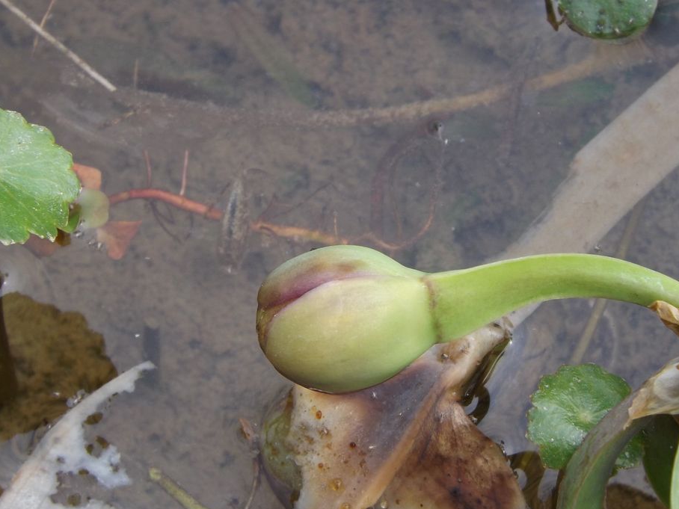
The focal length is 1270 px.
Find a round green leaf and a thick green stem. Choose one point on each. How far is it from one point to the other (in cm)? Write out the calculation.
Round green leaf: at (573, 412), depth ≈ 22.2 cm
Thick green stem: at (541, 285), depth ≈ 19.6 cm
Difference across the image ≈ 2.3 cm
Depth difference = 22.2 - 19.6 = 2.6 cm
Total distance = sqrt(difference across the image^2 + depth difference^2) = sqrt(2.3^2 + 2.6^2) = 3.5 cm
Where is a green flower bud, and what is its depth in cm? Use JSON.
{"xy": [416, 309], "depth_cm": 19.5}
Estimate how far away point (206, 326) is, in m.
0.241
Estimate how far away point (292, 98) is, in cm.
25.6
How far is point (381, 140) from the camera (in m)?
0.254
